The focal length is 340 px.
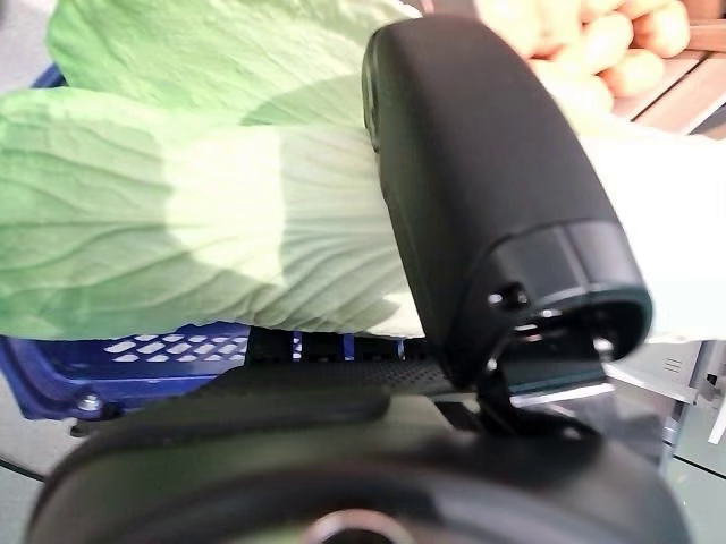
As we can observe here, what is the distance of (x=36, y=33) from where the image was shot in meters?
0.426

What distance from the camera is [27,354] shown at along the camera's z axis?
0.220 m

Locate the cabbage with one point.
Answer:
(170, 226)

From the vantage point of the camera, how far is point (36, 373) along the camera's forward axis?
0.224m

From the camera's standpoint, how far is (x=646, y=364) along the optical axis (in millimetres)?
1143
